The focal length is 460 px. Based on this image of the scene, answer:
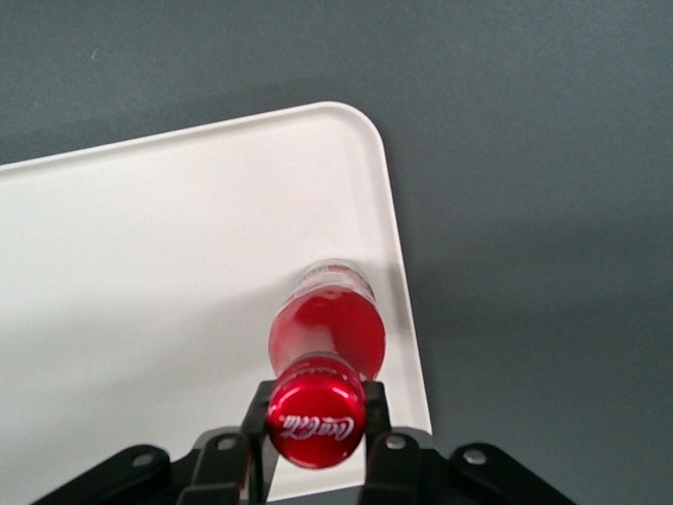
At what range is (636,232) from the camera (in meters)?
0.31

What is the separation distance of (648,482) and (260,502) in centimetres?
36.1

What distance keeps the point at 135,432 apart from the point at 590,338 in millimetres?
332

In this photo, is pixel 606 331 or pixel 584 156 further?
pixel 606 331

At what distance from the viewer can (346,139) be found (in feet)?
0.96

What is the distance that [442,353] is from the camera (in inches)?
12.74

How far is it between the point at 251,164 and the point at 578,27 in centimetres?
22.5

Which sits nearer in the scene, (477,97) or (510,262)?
(477,97)

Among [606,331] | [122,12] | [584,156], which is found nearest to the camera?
[122,12]

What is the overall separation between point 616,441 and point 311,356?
1.039 ft

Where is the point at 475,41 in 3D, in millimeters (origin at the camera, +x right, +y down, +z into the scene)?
(88, -134, 286)

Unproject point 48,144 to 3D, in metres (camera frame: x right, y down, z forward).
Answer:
(-0.184, -0.069, 0.293)

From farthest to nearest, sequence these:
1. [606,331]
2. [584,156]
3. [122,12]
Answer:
[606,331]
[584,156]
[122,12]

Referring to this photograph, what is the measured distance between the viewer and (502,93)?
0.958ft

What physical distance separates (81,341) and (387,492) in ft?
0.97

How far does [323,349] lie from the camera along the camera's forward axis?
0.16 m

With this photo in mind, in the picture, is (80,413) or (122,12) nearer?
(122,12)

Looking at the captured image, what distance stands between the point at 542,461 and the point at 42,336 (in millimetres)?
370

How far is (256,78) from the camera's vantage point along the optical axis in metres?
0.29

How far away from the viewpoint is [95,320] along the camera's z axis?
0.31 meters

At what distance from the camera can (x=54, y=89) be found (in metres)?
0.29

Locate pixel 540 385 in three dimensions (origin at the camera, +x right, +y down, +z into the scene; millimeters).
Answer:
(148, 96, 329)

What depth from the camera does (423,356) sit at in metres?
0.32
